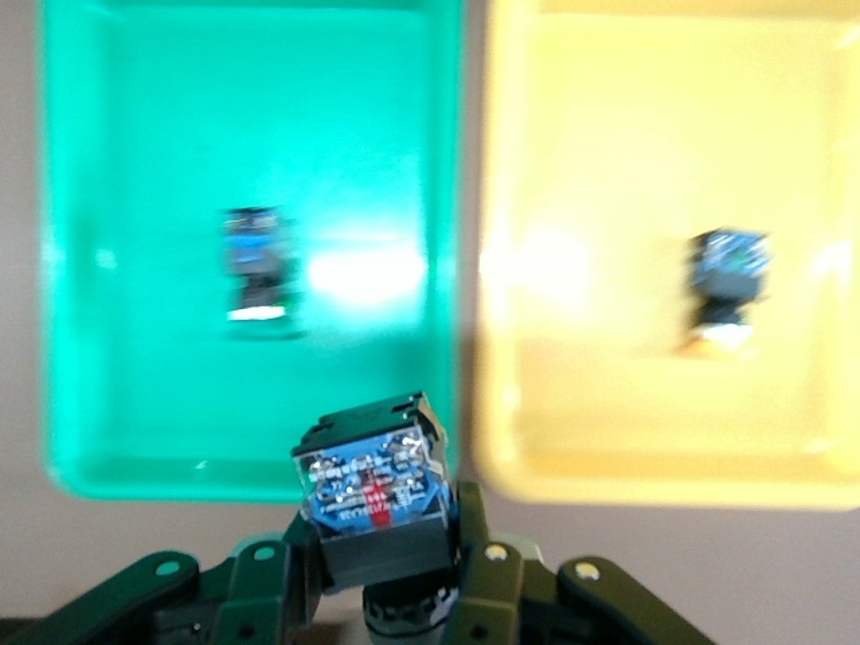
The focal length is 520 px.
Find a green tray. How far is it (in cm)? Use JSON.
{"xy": [192, 110], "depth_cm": 33.7}
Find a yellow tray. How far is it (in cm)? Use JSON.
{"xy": [649, 126], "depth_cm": 33.8}
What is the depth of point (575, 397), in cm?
34.6
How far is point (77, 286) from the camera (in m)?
0.326
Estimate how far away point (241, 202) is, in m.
0.339
